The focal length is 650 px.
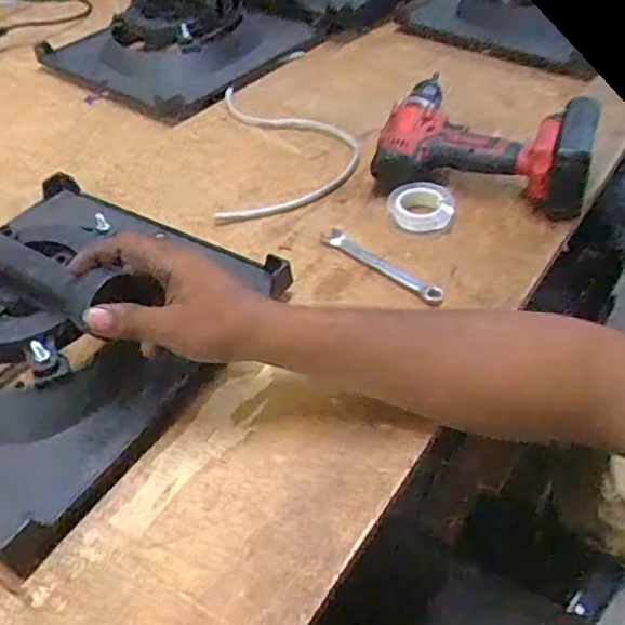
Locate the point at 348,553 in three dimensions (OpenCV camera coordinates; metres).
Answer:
(0.022, 0.147, 0.395)

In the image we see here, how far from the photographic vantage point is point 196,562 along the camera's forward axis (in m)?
0.401

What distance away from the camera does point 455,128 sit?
2.134ft

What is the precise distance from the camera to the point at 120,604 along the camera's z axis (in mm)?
384

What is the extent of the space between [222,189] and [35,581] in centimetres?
41.7

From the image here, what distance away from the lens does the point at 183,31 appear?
83.7cm

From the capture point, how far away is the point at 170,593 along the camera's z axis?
15.28 inches

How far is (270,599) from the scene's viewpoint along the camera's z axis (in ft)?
1.246

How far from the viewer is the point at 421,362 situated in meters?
0.430

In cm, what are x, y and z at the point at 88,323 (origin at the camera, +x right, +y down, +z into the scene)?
(-14.4, 0.7, 41.5)

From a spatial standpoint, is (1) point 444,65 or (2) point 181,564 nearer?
(2) point 181,564

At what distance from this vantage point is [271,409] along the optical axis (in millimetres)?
477

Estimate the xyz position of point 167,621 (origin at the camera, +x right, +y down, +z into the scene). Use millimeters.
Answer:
(-85, 180, 376)

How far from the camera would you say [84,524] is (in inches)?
16.71

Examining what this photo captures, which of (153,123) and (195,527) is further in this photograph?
(153,123)

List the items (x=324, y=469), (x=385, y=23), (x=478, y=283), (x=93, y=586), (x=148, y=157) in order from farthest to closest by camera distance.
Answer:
(x=385, y=23) → (x=148, y=157) → (x=478, y=283) → (x=324, y=469) → (x=93, y=586)

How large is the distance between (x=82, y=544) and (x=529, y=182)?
476mm

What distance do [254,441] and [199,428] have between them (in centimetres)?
4.5

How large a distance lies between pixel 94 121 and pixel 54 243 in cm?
33.2

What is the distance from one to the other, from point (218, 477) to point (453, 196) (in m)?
0.349

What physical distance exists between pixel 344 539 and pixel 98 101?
0.675 m

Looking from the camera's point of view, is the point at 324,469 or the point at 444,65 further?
the point at 444,65

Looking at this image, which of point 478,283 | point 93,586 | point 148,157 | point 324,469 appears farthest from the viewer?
point 148,157
